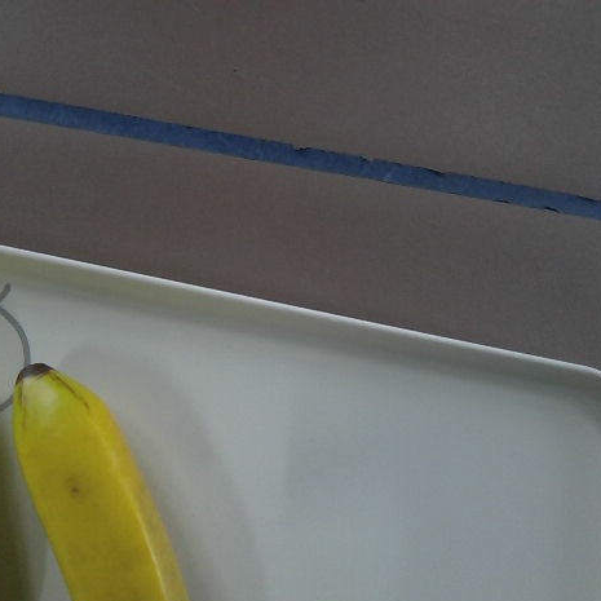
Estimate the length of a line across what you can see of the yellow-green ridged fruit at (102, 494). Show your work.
Real size ≈ 3.3 cm
Edge pixels: (40, 520), (142, 479)
Size in the image = √((142 − 40)² + (520 − 479)²) = 110 px
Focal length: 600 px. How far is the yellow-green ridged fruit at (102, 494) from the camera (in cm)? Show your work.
Depth = focal length × real size / size in the image = 600 × 3.3 / 110 = 18.0 cm
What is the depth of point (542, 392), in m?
0.25
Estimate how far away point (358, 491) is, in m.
0.23
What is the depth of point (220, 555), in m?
0.22
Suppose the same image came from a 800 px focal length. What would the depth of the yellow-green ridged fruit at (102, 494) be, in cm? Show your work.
Depth = focal length × real size / size in the image = 800 × 3.3 / 110 = 24.0 cm
